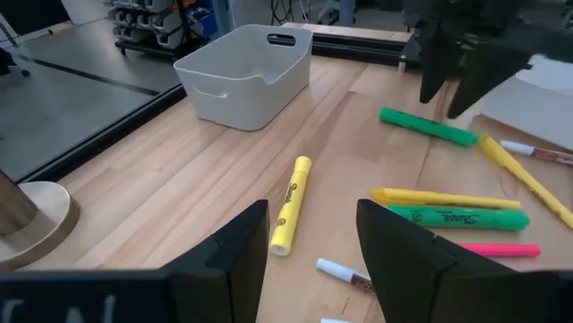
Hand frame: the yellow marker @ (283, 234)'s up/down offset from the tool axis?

Down 3.5in

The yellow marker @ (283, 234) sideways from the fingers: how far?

Left 0.6in

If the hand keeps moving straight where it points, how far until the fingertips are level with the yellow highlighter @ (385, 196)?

Approx. 6.5in

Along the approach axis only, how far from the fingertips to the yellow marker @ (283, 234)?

Approx. 4.8in

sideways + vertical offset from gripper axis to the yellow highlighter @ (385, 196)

Right 3.4in; down 2.9in

